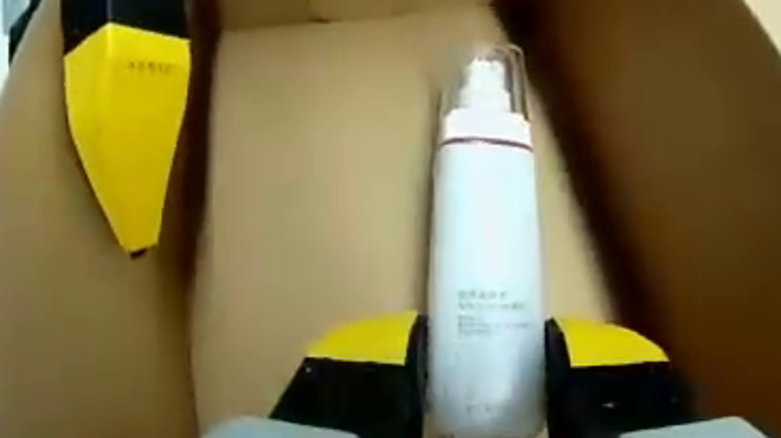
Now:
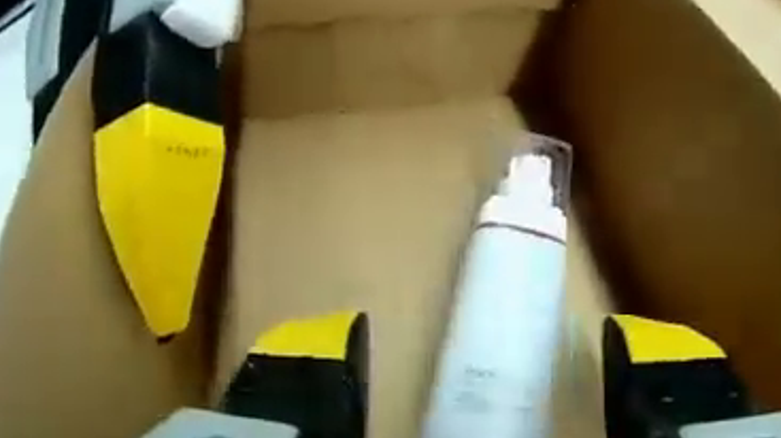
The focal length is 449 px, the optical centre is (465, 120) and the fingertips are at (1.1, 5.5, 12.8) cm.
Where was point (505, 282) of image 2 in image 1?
[484, 198]
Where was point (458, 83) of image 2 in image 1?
out of view
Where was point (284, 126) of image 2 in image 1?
[258, 37]
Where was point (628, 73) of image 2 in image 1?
out of view
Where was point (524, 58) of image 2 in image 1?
out of view
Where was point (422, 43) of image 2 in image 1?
out of view
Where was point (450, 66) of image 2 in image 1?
out of view
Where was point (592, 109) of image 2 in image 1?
[574, 25]
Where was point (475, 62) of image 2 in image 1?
out of view
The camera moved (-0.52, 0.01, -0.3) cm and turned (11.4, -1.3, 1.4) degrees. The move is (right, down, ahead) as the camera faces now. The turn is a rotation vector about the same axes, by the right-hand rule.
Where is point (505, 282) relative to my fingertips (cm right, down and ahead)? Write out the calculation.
In image 1: (484, 198)
Lens distortion: too large to triangulate
Depth by eye: about 10.7 cm
Right of the camera: about 1.0 cm
Down from the camera: about 4.1 cm
From the fingertips = (right, down, depth) - fingertips = (1.0, 4.1, 10.7) - (1.1, 5.5, 12.8) = (-0.1, -1.4, -2.1) cm
Between the fingers? maybe
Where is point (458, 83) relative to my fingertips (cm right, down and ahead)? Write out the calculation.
In image 1: out of view, so can't triangulate
Depth by eye: about 19.2 cm
Right of the camera = (x - centre x) * depth / focal length = (458 - 465) * 19.2 / 449 = -0.3 cm
Down from the camera = (y - centre y) * depth / focal length = (83 - 120) * 19.2 / 449 = -1.6 cm
From the fingertips = (right, down, depth) - fingertips = (-0.3, -1.6, 19.2) - (1.1, 5.5, 12.8) = (-1.4, -7.1, 6.4) cm
Between the fingers? no
